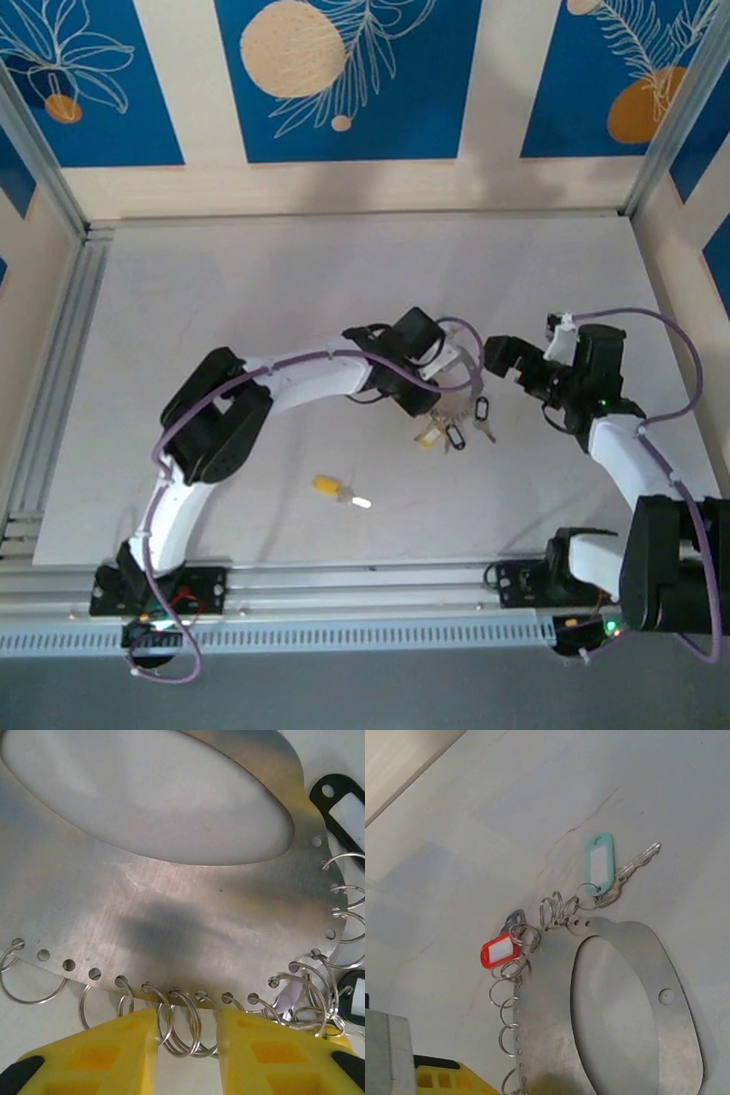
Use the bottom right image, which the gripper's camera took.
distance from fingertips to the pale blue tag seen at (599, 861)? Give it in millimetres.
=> Close to 195 millimetres.
